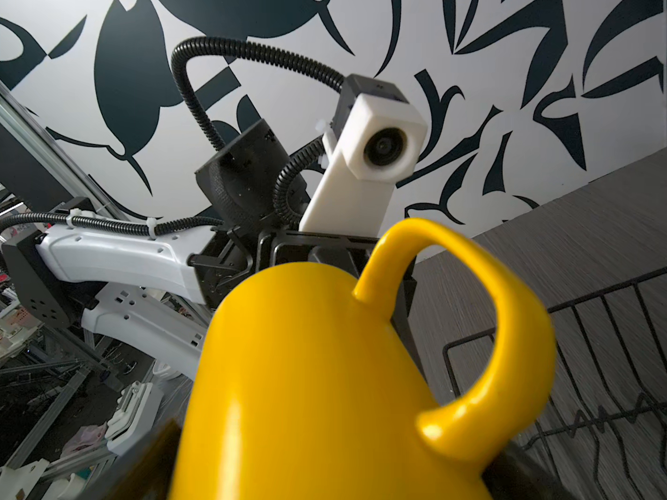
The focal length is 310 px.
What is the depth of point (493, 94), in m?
0.548
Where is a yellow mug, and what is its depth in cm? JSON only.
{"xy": [322, 441], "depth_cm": 6.3}
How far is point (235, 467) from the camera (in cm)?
6.2
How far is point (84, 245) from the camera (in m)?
0.320
